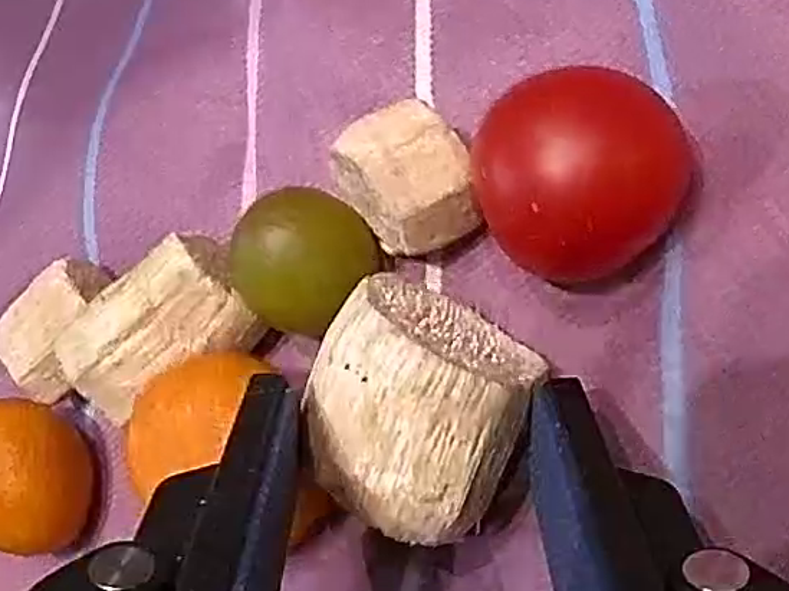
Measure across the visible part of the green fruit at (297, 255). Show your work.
True span ≈ 2.4 cm
Opposite edges: (253, 309), (342, 202)
Span in pixels = √((342 - 253)² + (309 - 202)²) = 139 px
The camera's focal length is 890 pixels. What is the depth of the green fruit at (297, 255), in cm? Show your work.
Depth = focal length × true span / span in pixels = 890 × 2.4 / 139 = 15.4 cm
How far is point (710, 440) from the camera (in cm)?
11.7
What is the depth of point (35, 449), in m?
0.157
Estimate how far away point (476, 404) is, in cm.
11.0
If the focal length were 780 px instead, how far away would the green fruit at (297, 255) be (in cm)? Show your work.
Depth = focal length × true span / span in pixels = 780 × 2.4 / 139 = 13.5 cm
